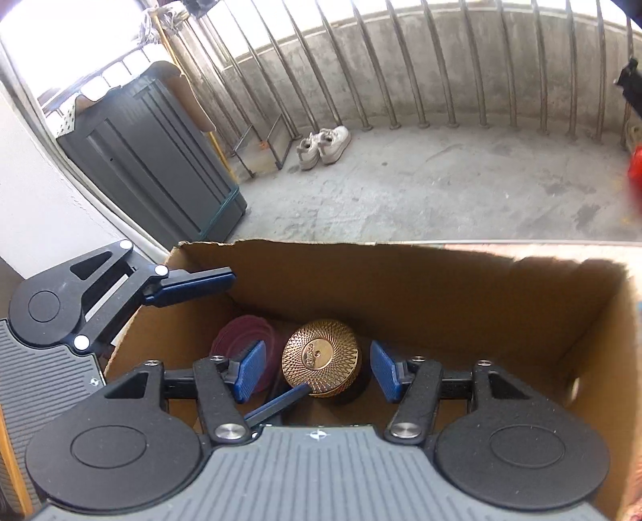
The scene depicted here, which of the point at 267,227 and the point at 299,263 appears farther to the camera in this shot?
the point at 267,227

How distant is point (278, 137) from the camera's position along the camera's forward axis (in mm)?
1455

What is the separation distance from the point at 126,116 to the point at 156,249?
1.559 feet

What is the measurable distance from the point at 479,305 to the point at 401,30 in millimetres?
1292

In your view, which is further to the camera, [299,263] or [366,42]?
[366,42]

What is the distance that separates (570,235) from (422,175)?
0.58 metres

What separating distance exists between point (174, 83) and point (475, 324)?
115.4cm

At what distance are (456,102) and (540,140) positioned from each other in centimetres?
41.5

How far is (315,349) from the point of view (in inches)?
7.58

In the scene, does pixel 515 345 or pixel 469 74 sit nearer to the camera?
pixel 515 345

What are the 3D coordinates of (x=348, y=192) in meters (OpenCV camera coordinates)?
(0.113, -0.295, 1.102)

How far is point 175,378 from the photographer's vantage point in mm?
79

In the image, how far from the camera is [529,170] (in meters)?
0.83

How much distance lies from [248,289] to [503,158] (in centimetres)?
111.5

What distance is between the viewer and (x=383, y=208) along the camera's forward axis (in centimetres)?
99.0

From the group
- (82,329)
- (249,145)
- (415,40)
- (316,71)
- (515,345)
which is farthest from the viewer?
(249,145)

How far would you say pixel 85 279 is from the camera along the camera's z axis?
100mm

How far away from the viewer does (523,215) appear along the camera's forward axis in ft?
2.48

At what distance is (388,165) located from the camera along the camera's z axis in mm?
1116

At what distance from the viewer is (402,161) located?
1101 millimetres

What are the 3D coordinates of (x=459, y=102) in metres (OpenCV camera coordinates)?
(0.629, -0.754, 1.063)

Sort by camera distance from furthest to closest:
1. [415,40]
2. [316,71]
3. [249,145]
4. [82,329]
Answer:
1. [249,145]
2. [316,71]
3. [415,40]
4. [82,329]

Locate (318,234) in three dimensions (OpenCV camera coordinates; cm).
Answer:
(-0.2, -12.4, 103.6)
